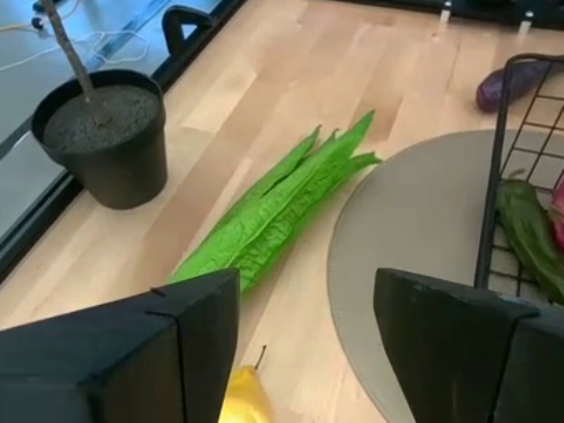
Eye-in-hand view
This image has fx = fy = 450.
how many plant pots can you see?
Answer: just one
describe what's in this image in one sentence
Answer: A black gripper is over a light wood table holding long green leaves, a yellow fruit with a stem, a potted plant, a round grey mat or plate, and a black wire basket with a green pepper-like item in it.
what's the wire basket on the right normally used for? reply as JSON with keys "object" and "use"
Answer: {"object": "wire basket", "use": "holding or storing items such as fruit and vegetables"}
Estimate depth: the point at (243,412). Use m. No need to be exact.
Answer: 0.28 m
